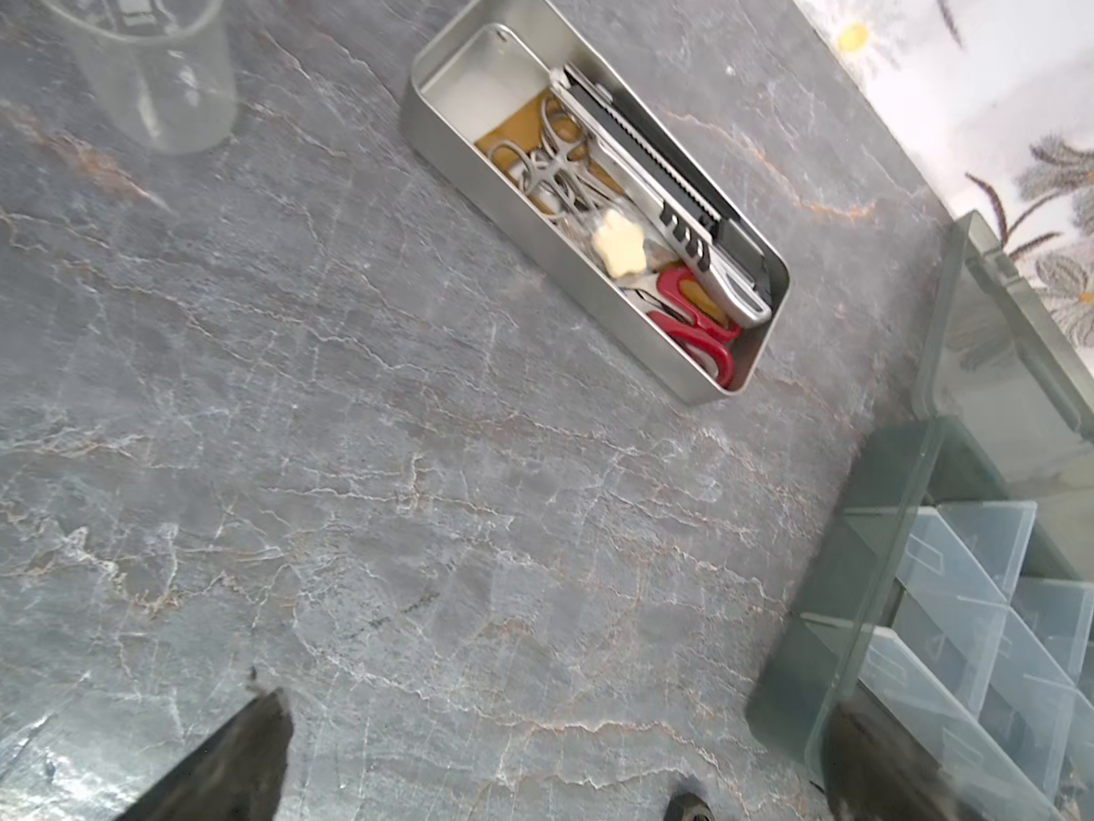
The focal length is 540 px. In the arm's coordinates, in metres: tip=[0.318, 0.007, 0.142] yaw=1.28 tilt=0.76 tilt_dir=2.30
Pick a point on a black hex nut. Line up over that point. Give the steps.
Black hex nut: pixel (687, 818)
Going straight down, the gripper lands at: (404, 609)
Offset right in the picture: about 0.127 m
Offset up in the picture: about -0.093 m
Picture right, in the arm's axes = (cos(yaw), sin(yaw)) = (cos(1.28), sin(1.28)) = (0.287, 0.958)
Picture up, in the arm's axes = (-sin(yaw), cos(yaw)) = (-0.958, 0.287)
Move = offset right * picture right + offset up * picture up = 0.127 * (0.287, 0.958) + (-0.093) * (-0.958, 0.287) = (0.126, 0.095) m
Target = tip + move = (0.318, 0.007) + (0.126, 0.095) = (0.444, 0.102) m
Distance to move = sqrt(0.126^2 + 0.095^2) = 0.158 m
Lined up already (within 0.02 m)? 0.158 >= 0.02, so no
